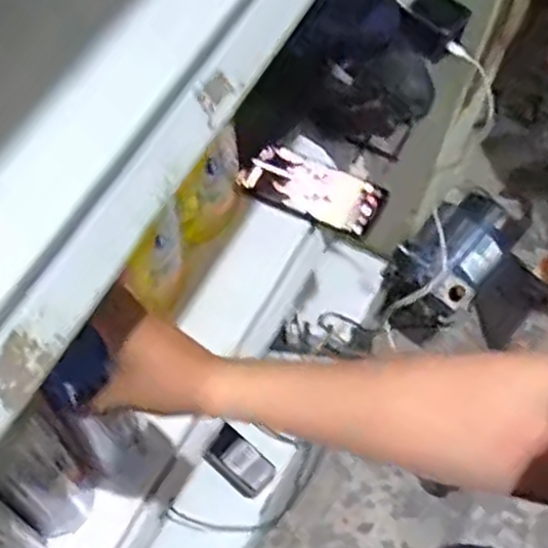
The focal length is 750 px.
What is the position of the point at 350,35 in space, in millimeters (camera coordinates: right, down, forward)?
(75, -236, 775)

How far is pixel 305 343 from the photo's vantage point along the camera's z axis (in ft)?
4.060

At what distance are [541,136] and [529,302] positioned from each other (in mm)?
458

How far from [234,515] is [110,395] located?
714mm

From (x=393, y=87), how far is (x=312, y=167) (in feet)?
0.378

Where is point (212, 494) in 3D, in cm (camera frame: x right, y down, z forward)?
(-9.4, 33.9, 113.1)

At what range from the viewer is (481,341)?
1.473 metres

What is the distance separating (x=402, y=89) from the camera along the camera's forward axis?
795 millimetres

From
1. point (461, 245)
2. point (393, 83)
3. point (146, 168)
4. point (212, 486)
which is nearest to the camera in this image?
point (146, 168)

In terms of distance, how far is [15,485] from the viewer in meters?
0.514

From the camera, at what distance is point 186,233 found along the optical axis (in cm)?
74.5

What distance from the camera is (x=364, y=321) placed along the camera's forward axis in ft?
4.418

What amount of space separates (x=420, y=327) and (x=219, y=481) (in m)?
0.527

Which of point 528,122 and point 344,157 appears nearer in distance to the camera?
point 344,157

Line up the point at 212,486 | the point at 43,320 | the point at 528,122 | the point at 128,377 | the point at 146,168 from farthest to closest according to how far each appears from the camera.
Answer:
the point at 528,122, the point at 212,486, the point at 128,377, the point at 146,168, the point at 43,320

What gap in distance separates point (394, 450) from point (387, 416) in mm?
19

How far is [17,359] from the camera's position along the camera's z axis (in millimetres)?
298

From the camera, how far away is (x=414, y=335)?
4.786ft

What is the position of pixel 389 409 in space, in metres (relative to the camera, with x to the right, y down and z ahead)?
(0.063, 0.074, 0.409)

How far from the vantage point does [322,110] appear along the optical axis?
0.832 meters

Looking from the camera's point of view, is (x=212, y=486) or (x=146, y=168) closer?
(x=146, y=168)

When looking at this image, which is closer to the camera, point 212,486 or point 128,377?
point 128,377

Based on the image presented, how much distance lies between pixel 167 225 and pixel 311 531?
753 millimetres
